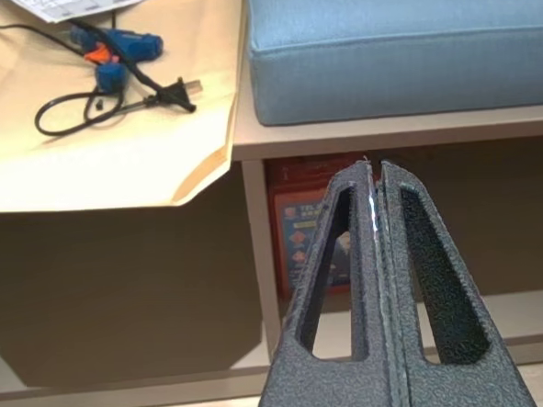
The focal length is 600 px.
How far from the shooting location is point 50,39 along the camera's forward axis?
72.9 cm

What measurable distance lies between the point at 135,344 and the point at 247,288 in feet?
0.571

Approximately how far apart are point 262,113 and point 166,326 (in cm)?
40.7

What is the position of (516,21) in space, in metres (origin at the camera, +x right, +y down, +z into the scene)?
(0.227, -0.168, 0.535)

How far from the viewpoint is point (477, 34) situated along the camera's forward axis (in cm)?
53.5

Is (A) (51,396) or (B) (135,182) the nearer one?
(B) (135,182)

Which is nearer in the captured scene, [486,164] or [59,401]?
[59,401]

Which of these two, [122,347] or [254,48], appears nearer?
[254,48]

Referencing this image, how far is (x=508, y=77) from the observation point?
559 mm

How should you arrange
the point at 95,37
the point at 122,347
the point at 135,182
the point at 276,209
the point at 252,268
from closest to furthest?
the point at 135,182 < the point at 95,37 < the point at 276,209 < the point at 122,347 < the point at 252,268

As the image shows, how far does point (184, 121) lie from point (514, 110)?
0.325 m

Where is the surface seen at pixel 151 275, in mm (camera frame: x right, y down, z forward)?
(-179, 109, 926)

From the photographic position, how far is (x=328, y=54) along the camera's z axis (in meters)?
0.540

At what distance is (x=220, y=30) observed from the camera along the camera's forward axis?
2.415ft

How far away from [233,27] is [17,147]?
295 millimetres

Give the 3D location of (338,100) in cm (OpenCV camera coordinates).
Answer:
(6.5, -9.7, 56.7)

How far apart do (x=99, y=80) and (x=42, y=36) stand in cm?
11.5

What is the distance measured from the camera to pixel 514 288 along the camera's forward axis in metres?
0.851

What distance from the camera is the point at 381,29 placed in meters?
0.536

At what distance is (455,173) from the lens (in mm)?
1026

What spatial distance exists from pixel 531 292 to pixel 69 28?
715 mm

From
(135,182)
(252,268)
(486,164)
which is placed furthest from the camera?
(486,164)

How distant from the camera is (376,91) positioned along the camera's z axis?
562mm
